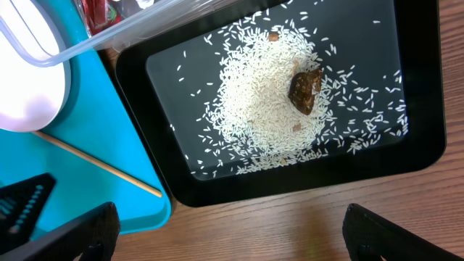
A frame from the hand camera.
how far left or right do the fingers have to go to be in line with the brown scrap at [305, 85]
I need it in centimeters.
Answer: right by 6.9
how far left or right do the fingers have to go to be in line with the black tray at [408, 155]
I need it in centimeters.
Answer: right by 17.8
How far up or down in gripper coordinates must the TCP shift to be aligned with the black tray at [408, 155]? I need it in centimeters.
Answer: down by 4.9
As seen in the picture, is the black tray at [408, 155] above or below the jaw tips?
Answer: above
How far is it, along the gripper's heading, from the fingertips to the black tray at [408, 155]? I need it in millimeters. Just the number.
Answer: 131
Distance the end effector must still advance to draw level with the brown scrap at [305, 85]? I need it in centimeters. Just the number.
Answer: 14.3
